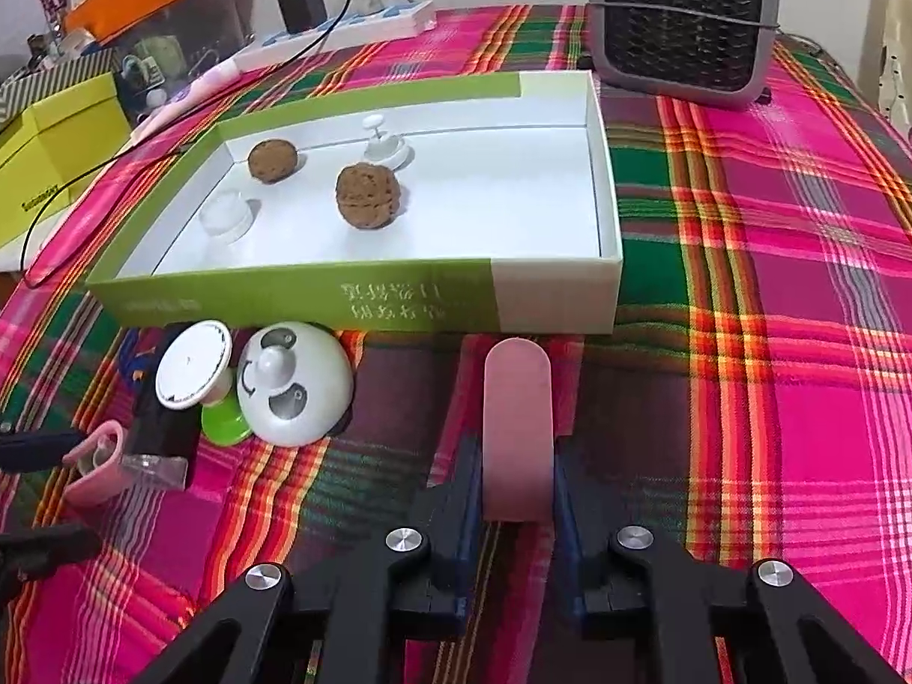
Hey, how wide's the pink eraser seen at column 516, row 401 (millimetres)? Looks like 17 mm.
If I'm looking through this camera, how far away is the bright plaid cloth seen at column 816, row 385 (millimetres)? Close to 134 mm.
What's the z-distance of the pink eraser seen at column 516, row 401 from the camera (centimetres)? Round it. Close to 11 cm.
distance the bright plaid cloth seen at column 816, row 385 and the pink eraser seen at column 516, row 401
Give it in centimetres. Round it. approx 11 cm
